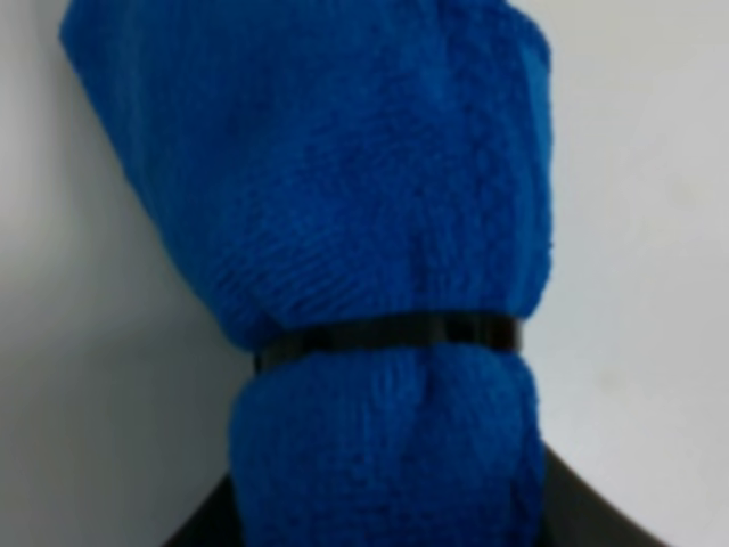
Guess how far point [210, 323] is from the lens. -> about 14.7 cm
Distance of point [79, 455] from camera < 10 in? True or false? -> true
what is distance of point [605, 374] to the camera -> about 17.6 cm
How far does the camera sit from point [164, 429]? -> about 14.5 cm
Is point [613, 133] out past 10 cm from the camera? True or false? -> true
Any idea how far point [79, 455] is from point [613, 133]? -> about 14.6 cm
